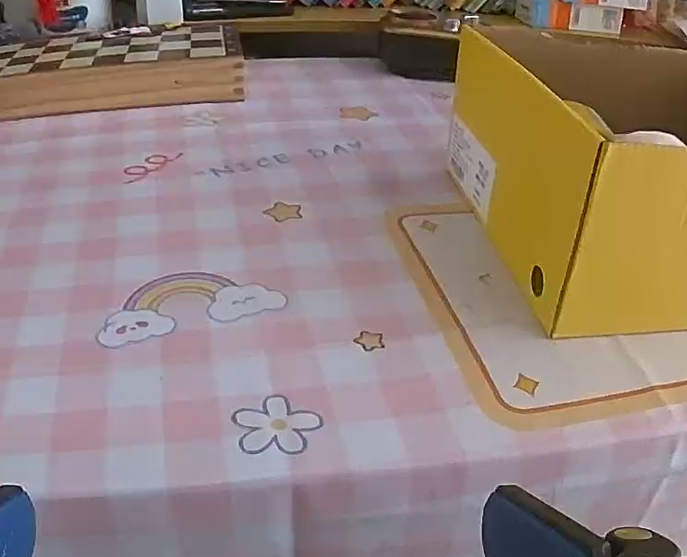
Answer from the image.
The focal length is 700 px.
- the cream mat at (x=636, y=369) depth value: 0.358m
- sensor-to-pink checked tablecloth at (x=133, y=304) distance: 0.375m
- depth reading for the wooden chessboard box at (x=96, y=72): 0.599m
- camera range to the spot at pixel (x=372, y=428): 0.312m
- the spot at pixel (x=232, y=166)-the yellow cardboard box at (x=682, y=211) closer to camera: The yellow cardboard box at (x=682, y=211)
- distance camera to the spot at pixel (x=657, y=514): 0.351m
